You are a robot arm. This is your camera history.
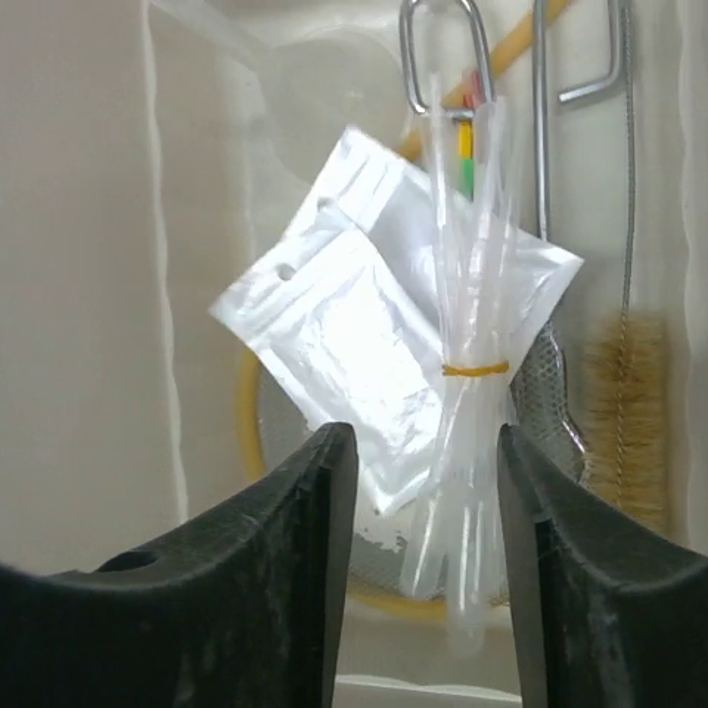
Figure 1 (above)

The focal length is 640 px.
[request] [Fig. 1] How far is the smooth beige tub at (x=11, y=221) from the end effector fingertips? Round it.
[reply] The gap is 13 cm.
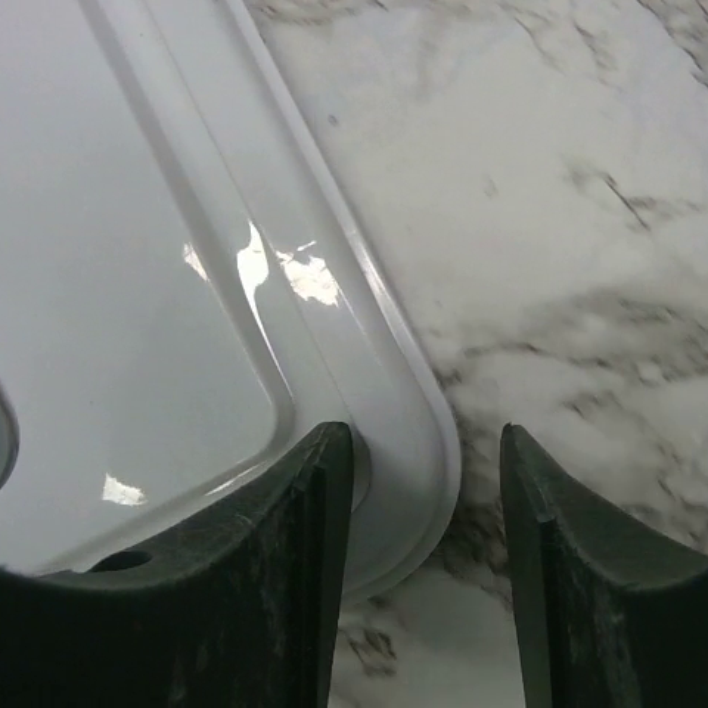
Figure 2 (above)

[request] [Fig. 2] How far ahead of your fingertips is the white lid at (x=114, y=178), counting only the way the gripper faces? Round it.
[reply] Approximately 6 cm.
